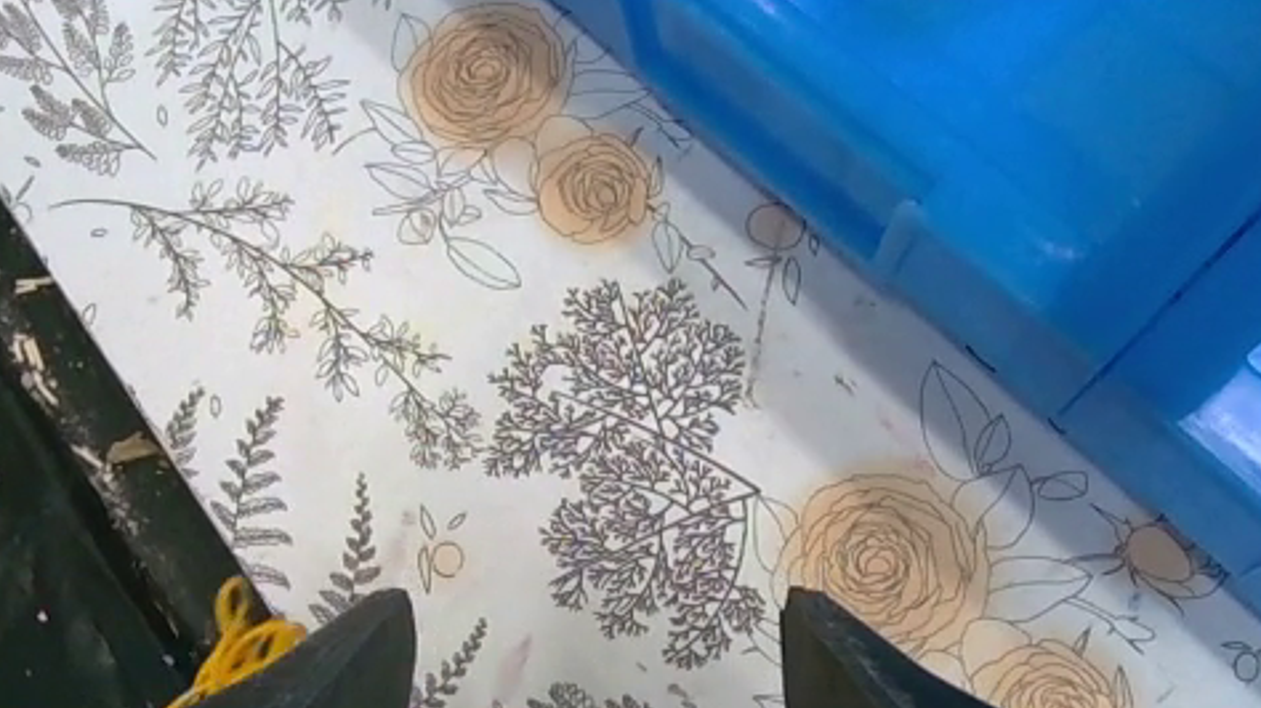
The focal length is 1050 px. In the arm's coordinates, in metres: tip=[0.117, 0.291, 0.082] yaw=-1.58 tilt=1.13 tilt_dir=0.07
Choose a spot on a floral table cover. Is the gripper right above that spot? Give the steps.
Floral table cover: at (464, 336)
Going straight down, the gripper lands at: (654, 658)
Offset right in the image ≈ -0.042 m
Offset up in the image ≈ 0.072 m
Image right, in the arm's axes = (cos(yaw), sin(yaw)) = (cos(-1.58), sin(-1.58)) = (-0.009, -1.000)
Image up, in the arm's axes = (-sin(yaw), cos(yaw)) = (1.000, -0.009)
Move = offset right · image right + offset up · image up = -0.042 · (-0.009, -1.000) + 0.072 · (1.000, -0.009) = (0.072, 0.041) m
Target = tip + move = (0.117, 0.291) + (0.072, 0.041) = (0.189, 0.332) m
Distance to move = √(0.072² + 0.041²) = 0.083 m
Lined up (within 0.02 m)? 0.083 ≥ 0.02, so no
